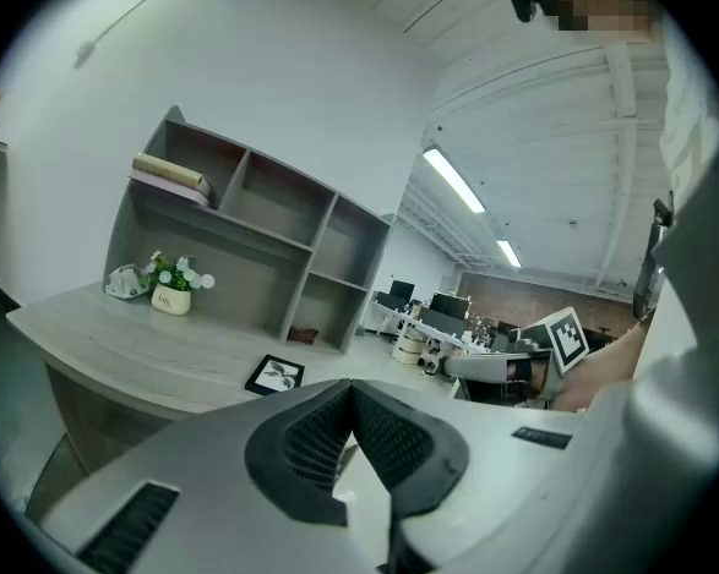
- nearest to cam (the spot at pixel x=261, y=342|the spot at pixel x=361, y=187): The spot at pixel x=261, y=342.
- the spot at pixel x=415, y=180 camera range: 271 cm.
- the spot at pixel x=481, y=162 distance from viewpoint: 186 cm.
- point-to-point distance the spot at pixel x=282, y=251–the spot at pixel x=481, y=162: 267 cm.
